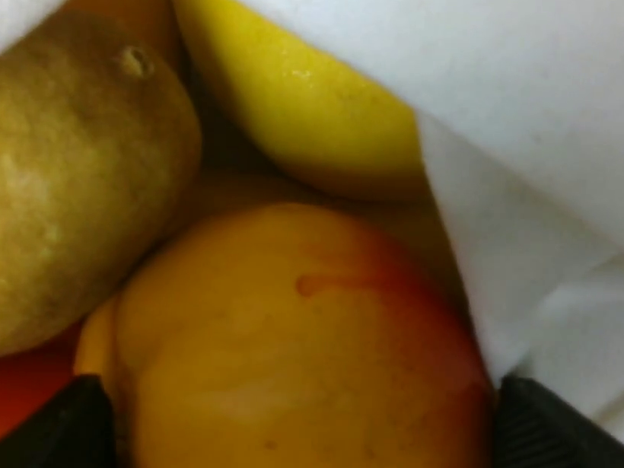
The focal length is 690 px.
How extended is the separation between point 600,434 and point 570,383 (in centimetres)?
1.8

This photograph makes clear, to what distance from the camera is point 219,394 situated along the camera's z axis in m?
0.096

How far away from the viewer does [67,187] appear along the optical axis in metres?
0.098

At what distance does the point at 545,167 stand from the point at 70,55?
6.8 cm

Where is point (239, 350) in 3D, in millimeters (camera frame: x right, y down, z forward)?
(-11, 17, 99)

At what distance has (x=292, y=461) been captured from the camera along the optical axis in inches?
3.67

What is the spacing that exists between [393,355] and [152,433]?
3.7 centimetres

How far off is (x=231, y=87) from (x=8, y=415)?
0.076 m

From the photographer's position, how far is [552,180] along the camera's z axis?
0.083m

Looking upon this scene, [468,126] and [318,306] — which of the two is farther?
[318,306]

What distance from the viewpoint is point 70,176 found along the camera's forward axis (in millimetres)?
97

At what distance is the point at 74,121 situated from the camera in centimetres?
9.8

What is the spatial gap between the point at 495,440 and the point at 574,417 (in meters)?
0.020

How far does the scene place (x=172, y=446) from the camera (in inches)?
3.80

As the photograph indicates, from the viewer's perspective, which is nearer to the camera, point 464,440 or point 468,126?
point 468,126

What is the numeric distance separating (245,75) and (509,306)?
0.056 meters

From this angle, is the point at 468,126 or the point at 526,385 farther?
the point at 526,385

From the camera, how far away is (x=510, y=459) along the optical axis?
0.108 m

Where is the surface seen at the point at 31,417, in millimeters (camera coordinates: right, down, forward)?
(-40, 26, 96)

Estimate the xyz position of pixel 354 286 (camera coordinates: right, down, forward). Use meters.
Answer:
(0.007, 0.008, 0.106)

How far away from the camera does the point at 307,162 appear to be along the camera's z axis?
0.122 m
